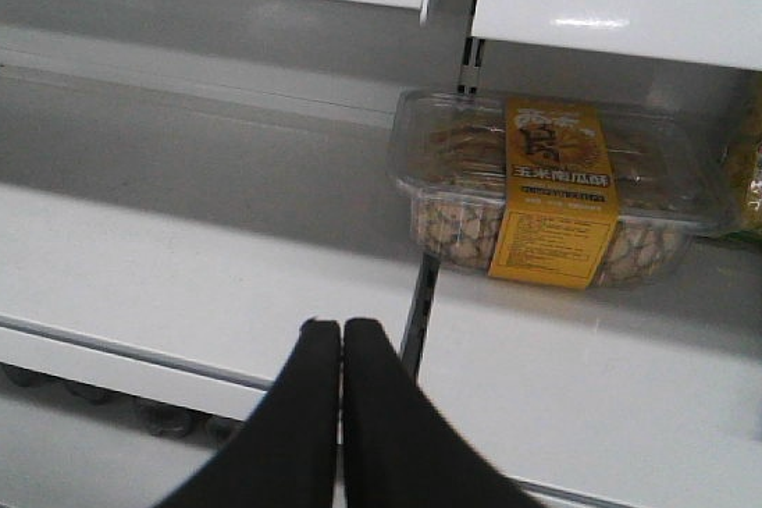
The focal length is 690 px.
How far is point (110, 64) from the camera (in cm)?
77.4
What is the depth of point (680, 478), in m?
0.398
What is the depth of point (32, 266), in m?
0.537
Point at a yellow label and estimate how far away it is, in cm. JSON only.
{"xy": [561, 213], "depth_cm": 46.2}
